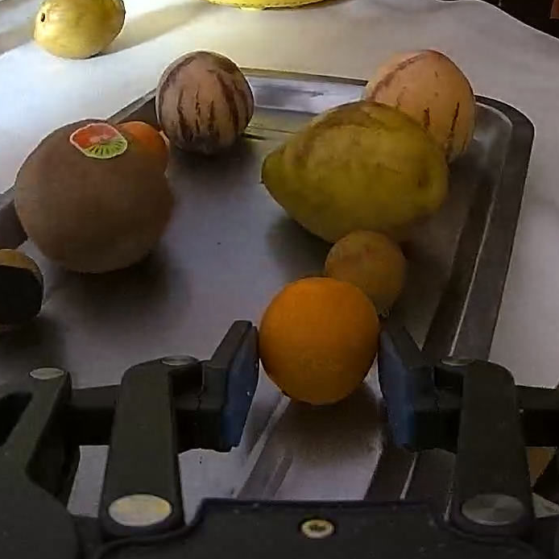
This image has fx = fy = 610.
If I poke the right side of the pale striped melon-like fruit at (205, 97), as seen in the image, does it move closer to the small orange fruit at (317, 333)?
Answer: no
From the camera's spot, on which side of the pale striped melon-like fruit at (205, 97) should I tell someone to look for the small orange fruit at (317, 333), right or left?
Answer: right
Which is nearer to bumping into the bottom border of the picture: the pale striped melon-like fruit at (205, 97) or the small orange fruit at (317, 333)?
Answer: the small orange fruit
